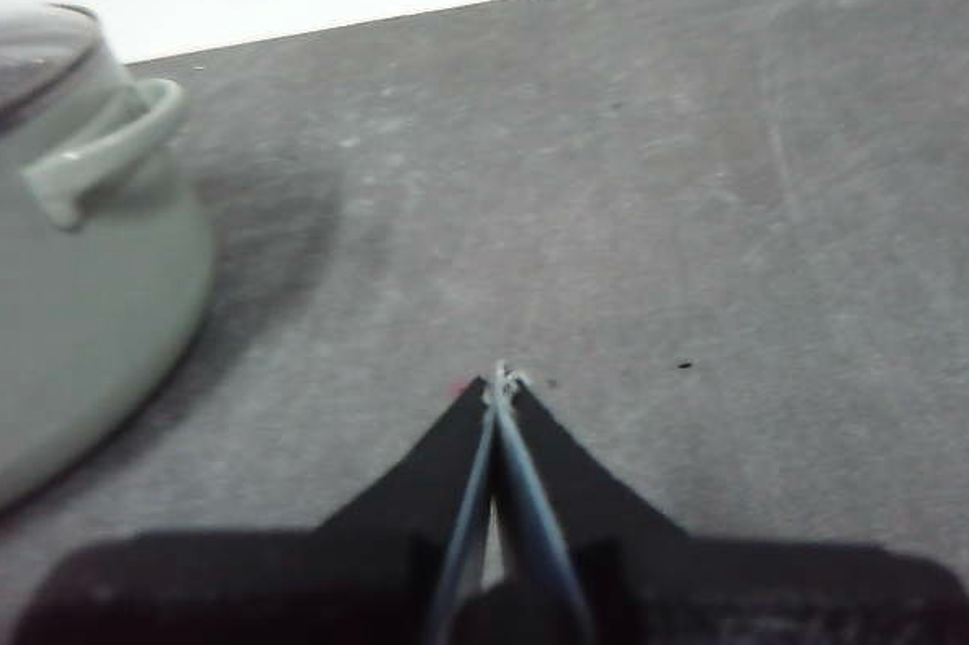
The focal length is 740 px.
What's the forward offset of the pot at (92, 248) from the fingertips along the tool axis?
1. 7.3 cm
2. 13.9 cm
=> 2
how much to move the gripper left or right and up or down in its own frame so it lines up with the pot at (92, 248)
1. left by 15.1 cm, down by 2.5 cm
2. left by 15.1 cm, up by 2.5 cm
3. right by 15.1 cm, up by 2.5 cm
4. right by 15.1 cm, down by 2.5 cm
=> 1
